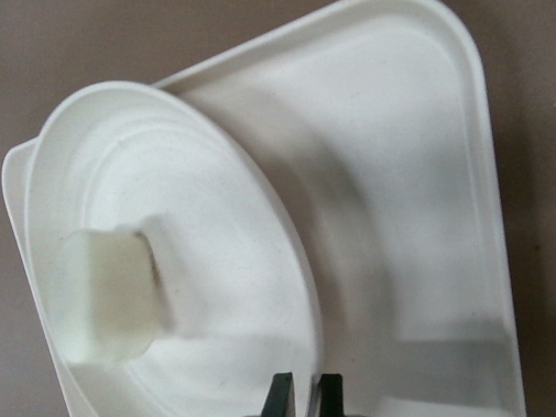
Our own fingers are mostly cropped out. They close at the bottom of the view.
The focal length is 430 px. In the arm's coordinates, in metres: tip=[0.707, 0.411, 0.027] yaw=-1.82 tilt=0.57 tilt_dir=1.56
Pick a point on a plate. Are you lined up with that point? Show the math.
Plate: pixel (222, 230)
Spot straight below the gripper: (305, 397)
Offset right in the picture ≈ -0.046 m
Offset up in the picture ≈ 0.059 m
Picture right, in the arm's axes = (cos(yaw), sin(yaw)) = (cos(-1.82), sin(-1.82)) = (-0.247, -0.969)
Picture up, in the arm's axes = (-sin(yaw), cos(yaw)) = (0.969, -0.247)
Move = offset right × picture right + offset up × picture up = -0.046 × (-0.247, -0.969) + 0.059 × (0.969, -0.247) = (0.069, 0.030) m
New position = tip + move = (0.707, 0.411) + (0.069, 0.030) = (0.776, 0.441) m
Distance to move = √(0.069² + 0.030²) = 0.075 m
Lined up (within 0.02 m)? 0.075 ≥ 0.02, so no
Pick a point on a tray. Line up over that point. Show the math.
Tray: pixel (420, 197)
Spot straight below the gripper: (305, 397)
Offset right in the picture ≈ 0.034 m
Offset up in the picture ≈ 0.077 m
Picture right, in the arm's axes = (cos(yaw), sin(yaw)) = (cos(-1.82), sin(-1.82)) = (-0.247, -0.969)
Picture up, in the arm's axes = (-sin(yaw), cos(yaw)) = (0.969, -0.247)
Move = offset right × picture right + offset up × picture up = 0.034 × (-0.247, -0.969) + 0.077 × (0.969, -0.247) = (0.066, -0.052) m
New position = tip + move = (0.707, 0.411) + (0.066, -0.052) = (0.773, 0.359) m
Distance to move = √(0.066² + (-0.052)²) = 0.084 m
Lined up before moving (within 0.02 m)? 0.084 ≥ 0.02, so no
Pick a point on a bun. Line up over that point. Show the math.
Bun: pixel (107, 296)
Spot straight below the gripper: (305, 397)
Offset right in the picture ≈ -0.097 m
Offset up in the picture ≈ 0.029 m
Picture right, in the arm's axes = (cos(yaw), sin(yaw)) = (cos(-1.82), sin(-1.82)) = (-0.247, -0.969)
Picture up, in the arm's axes = (-sin(yaw), cos(yaw)) = (0.969, -0.247)
Move = offset right × picture right + offset up × picture up = -0.097 × (-0.247, -0.969) + 0.029 × (0.969, -0.247) = (0.052, 0.087) m
New position = tip + move = (0.707, 0.411) + (0.052, 0.087) = (0.759, 0.498) m
Distance to move = √(0.052² + 0.087²) = 0.101 m
Lined up before moving (within 0.02 m)? 0.101 ≥ 0.02, so no
